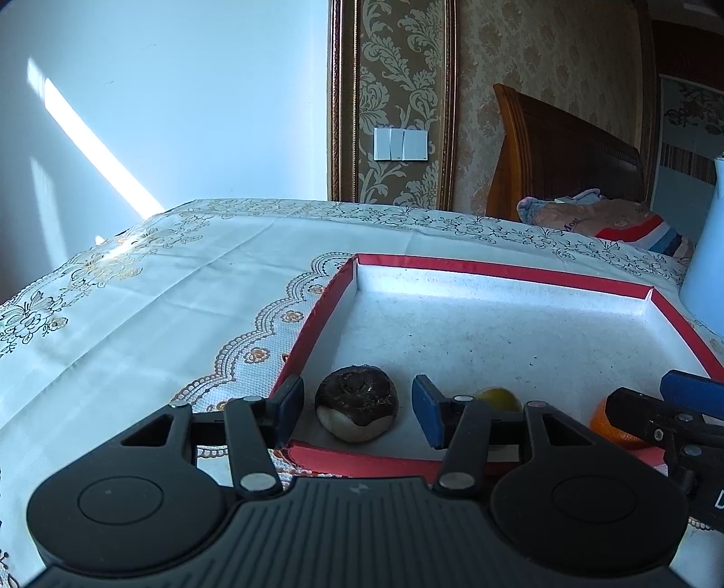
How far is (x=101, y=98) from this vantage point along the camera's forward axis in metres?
0.51

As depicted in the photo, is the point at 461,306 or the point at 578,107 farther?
the point at 578,107

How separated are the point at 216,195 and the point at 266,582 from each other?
0.86 m

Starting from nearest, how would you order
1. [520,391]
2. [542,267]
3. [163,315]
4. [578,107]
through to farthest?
[520,391] < [163,315] < [542,267] < [578,107]

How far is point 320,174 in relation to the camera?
81.4 cm

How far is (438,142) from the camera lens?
2.984 ft

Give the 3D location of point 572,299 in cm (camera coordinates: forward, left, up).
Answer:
(27.3, -20.2, 0.1)

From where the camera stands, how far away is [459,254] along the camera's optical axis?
1.270 feet

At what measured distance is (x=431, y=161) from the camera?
927mm

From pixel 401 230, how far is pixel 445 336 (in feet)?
0.77

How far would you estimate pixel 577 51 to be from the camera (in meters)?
1.06

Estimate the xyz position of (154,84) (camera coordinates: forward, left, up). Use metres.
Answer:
(0.565, 0.478, 0.507)

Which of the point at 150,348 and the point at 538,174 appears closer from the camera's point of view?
the point at 150,348

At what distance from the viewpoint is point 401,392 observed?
0.650 ft

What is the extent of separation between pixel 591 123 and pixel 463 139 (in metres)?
1.05

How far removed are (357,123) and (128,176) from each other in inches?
23.10

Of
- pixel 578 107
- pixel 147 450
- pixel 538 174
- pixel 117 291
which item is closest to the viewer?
pixel 147 450

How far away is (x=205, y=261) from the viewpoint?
365 mm

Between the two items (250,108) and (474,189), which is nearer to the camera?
(250,108)

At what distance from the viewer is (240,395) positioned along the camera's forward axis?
0.19 m

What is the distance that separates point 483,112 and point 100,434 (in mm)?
1262

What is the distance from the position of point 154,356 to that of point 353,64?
794 mm

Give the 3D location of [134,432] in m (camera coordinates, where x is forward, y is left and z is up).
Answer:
(0.070, 0.058, -0.034)
